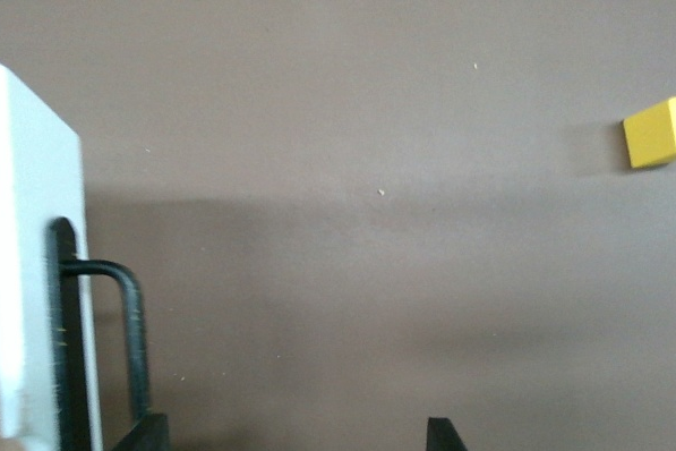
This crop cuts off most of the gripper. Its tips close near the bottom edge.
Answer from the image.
[request] please estimate depth for the drawer at (28, 283)
Use centimetres. Round it.
[reply] 17 centimetres
[request] left or right to line up w/ the drawer at (28, 283)?
[reply] left
